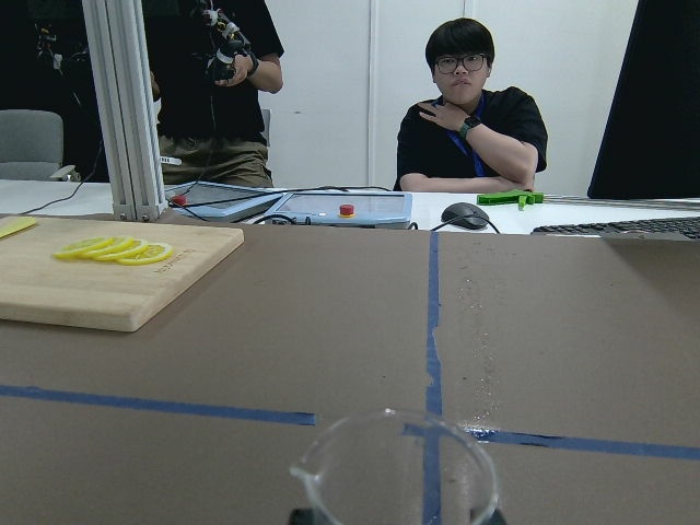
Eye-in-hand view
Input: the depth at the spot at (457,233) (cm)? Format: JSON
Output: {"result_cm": 65.4}
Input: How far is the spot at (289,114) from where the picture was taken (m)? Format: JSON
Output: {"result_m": 2.506}
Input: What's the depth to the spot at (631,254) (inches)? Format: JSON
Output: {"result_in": 23.0}
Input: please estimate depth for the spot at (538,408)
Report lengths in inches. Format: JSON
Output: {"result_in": 12.5}
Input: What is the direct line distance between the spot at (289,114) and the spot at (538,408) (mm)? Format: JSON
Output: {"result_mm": 2376}
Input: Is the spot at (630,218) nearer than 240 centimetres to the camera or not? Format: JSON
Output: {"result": true}
